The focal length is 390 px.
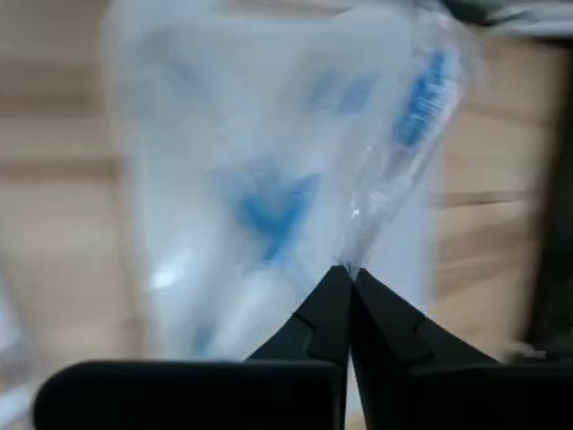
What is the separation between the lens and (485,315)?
0.373 m

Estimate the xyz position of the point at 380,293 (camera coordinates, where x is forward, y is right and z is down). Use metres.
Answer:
(0.085, 0.021, 0.017)

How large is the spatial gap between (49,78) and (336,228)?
0.177 m

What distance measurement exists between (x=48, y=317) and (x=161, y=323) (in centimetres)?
5.5

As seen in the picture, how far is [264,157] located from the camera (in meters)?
0.229

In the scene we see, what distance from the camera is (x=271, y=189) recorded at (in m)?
0.235

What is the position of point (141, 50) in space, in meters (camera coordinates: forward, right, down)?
(0.193, -0.071, -0.080)

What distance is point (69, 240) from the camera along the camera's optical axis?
19.7cm

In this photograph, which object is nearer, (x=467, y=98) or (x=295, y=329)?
(x=295, y=329)

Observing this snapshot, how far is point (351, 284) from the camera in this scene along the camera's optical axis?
0.091 m

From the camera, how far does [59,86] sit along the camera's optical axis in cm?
18.2

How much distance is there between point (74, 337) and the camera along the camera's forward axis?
0.206 meters

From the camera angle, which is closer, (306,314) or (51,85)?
(306,314)

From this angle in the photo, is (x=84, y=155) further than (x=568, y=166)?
No

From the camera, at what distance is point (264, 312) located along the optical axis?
25.0 cm

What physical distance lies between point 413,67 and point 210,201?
0.564 feet

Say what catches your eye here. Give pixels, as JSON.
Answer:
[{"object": "blue toothbrush", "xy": [421, 98]}]

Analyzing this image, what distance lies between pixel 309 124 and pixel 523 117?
230 millimetres
